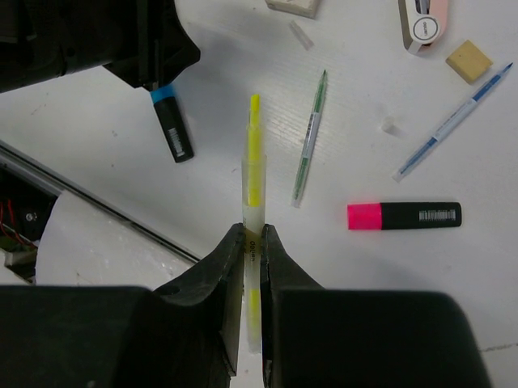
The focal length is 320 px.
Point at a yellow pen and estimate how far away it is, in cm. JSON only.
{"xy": [254, 158], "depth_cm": 12.5}
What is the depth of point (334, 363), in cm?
2.9
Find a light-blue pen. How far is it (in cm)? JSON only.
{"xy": [468, 107], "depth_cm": 29.7}
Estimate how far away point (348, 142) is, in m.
0.327
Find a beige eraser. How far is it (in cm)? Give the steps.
Pixel: (468, 61)
Opposite edges: (457, 49), (481, 74)
Apparent size = sqrt((481 - 457)^2 + (74 - 49)^2) = 35 px
Real size: about 3.2 cm
Distance = focal length * real size / apparent size = 320 * 3.2 / 35 = 29.3 cm
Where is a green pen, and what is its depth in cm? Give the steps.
Pixel: (313, 124)
Opposite edges: (295, 206), (326, 72)
Apparent size = sqrt((326 - 295)^2 + (206 - 72)^2) = 138 px
Real size: about 14.4 cm
Distance = focal length * real size / apparent size = 320 * 14.4 / 138 = 33.4 cm
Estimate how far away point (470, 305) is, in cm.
30.5
